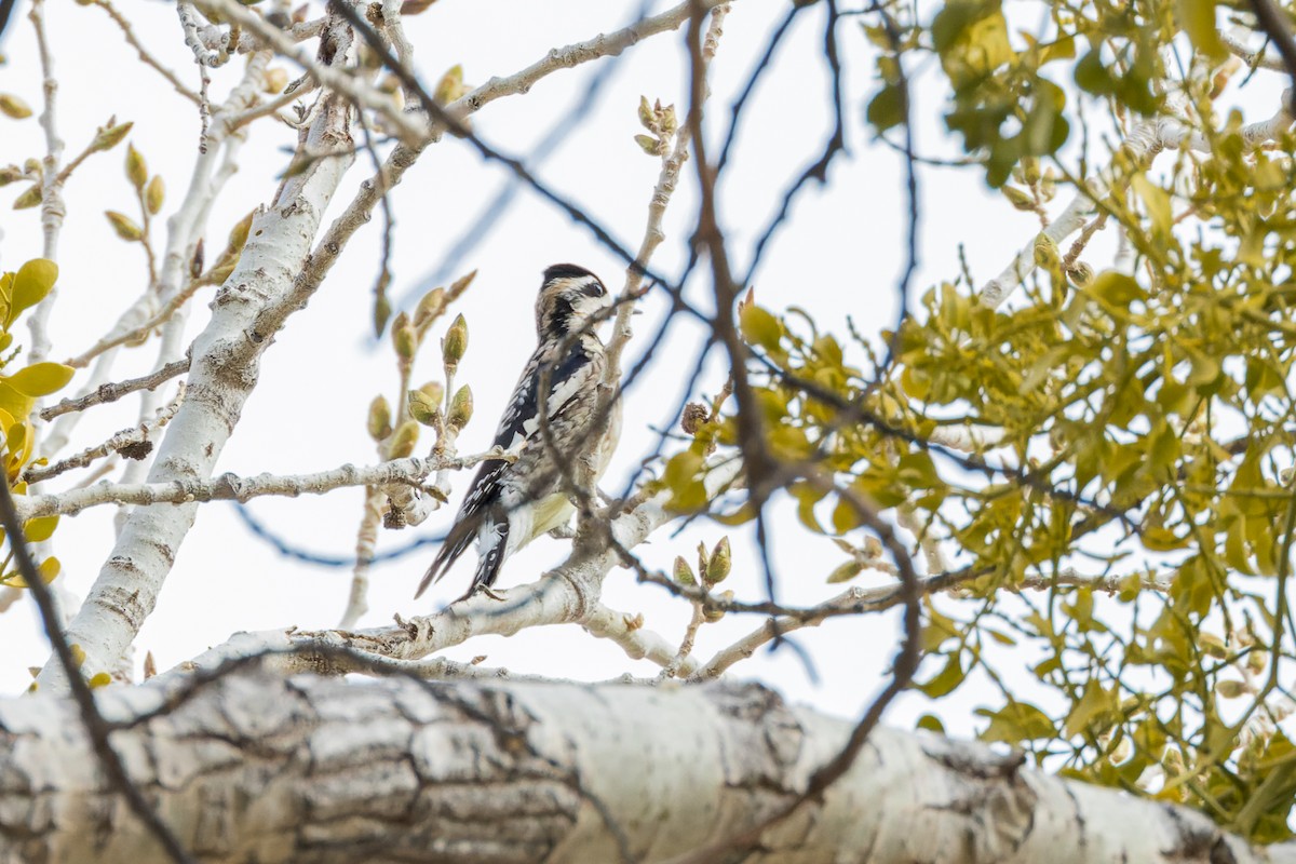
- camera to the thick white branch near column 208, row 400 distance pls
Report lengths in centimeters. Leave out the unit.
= 107.5
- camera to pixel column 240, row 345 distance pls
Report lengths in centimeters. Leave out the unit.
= 106.4
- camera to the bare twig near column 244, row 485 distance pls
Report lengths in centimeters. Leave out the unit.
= 96.8
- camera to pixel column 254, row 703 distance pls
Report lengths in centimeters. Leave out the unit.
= 60.1
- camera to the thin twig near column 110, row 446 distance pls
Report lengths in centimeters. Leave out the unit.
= 102.0
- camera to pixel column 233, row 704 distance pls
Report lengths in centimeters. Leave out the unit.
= 60.0
